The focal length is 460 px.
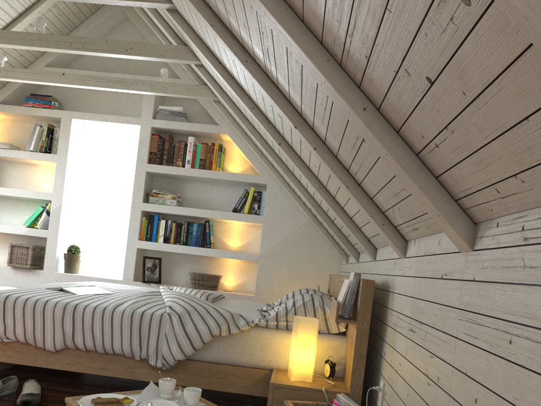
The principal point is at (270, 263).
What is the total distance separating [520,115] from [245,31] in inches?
41.7

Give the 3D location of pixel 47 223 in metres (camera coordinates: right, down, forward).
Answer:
(-1.96, -0.35, 4.10)

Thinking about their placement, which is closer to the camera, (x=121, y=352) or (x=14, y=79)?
(x=121, y=352)

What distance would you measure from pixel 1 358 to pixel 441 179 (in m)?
2.06

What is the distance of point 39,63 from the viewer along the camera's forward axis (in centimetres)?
401

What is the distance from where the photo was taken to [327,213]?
2.72m

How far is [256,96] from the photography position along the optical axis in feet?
6.65

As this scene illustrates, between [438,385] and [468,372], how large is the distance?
0.62 feet

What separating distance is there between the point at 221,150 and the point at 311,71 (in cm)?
301

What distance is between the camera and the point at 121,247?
431 centimetres

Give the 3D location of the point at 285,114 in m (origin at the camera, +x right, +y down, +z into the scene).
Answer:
(0.05, -0.50, 1.58)

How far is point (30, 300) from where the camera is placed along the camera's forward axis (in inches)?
81.5

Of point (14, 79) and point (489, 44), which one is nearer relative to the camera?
point (489, 44)

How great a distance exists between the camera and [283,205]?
386 cm

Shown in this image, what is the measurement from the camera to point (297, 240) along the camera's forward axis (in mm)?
3852

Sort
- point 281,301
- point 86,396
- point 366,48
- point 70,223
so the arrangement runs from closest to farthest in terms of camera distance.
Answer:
1. point 366,48
2. point 86,396
3. point 281,301
4. point 70,223

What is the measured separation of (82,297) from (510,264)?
6.51 feet

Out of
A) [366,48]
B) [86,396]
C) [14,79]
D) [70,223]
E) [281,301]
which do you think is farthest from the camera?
[70,223]

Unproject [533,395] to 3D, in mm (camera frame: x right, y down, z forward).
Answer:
(370, 186, 654)

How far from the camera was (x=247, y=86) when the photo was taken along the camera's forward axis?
2.05 m

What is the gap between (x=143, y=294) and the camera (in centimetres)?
261

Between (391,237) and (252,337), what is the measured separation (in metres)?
0.80

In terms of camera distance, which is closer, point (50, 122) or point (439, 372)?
point (439, 372)
